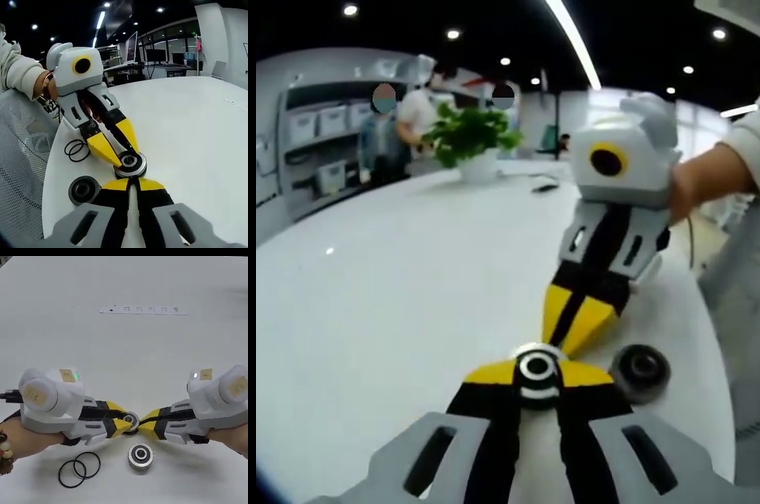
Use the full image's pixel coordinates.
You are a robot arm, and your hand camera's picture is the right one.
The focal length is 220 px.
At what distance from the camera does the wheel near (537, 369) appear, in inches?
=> approx. 4.4in
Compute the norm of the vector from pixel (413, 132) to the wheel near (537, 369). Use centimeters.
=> approx. 180.4cm
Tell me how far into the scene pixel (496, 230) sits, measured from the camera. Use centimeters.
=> approx. 36.2cm
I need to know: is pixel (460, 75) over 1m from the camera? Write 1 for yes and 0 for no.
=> 1
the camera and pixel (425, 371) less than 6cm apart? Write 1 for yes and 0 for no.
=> 0
